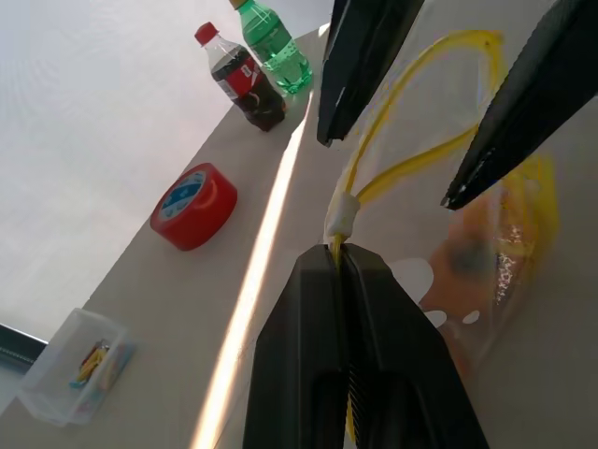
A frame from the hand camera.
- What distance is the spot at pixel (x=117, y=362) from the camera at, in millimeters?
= 409
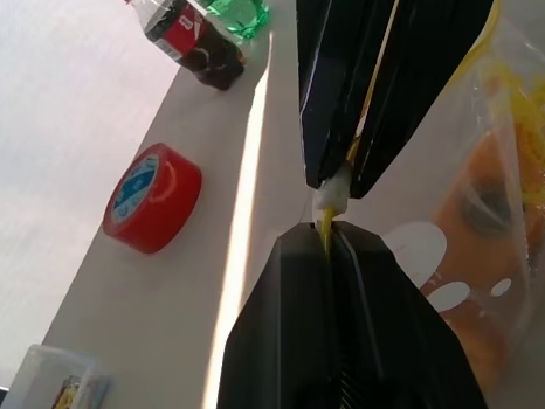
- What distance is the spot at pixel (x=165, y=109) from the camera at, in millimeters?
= 736
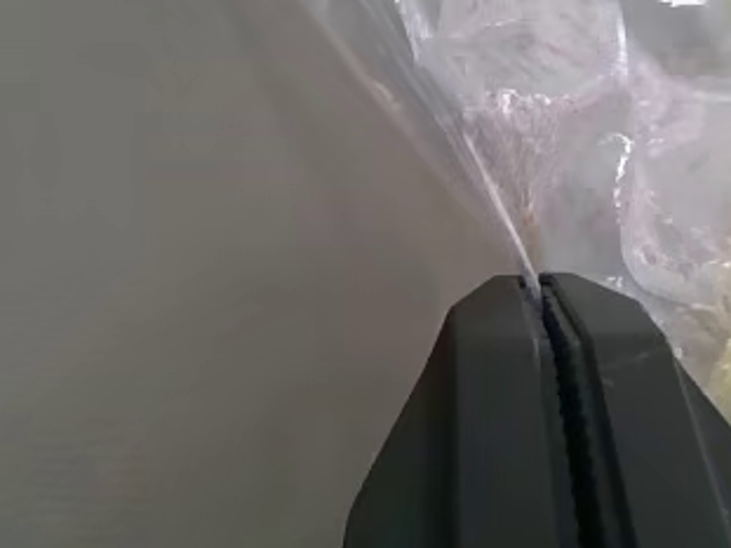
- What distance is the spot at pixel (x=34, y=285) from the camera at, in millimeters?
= 85
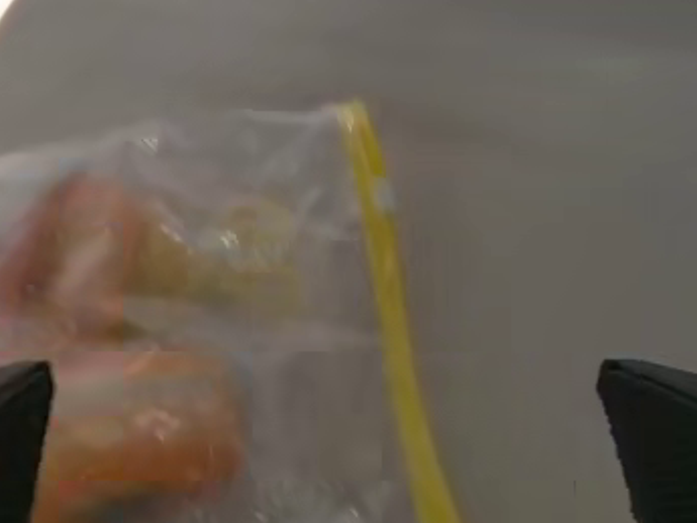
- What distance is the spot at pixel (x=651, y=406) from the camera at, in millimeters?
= 94
